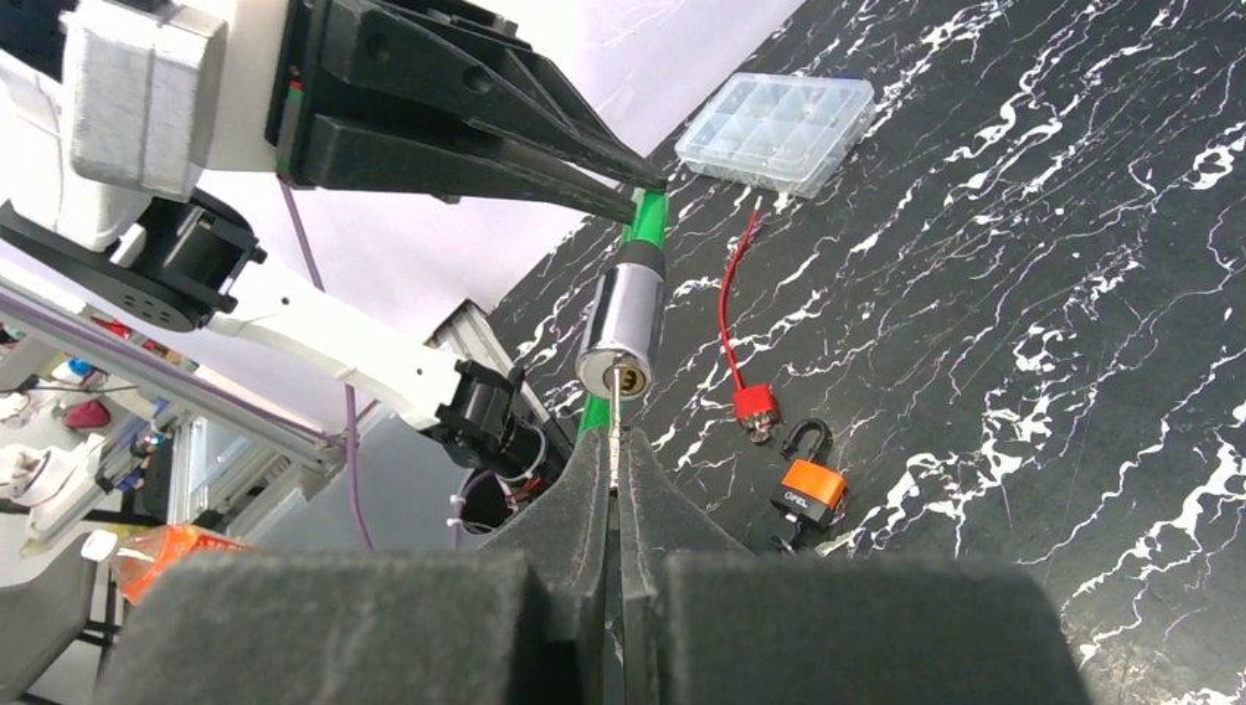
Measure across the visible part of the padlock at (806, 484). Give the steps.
Physical span ≈ 4.8 cm
Edges: (782, 480), (845, 492)
Apparent span = sqrt((845 - 782)^2 + (492 - 480)^2) = 64 px
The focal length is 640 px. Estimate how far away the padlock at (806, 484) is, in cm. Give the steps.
Distance = focal length * physical span / apparent span = 640 * 4.8 / 64 = 48.0 cm
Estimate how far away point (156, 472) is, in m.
1.220
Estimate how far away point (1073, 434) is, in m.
0.432
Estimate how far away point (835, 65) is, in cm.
77.8
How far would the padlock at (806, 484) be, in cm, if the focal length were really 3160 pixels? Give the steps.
Distance = focal length * physical span / apparent span = 3160 * 4.8 / 64 = 237.0 cm
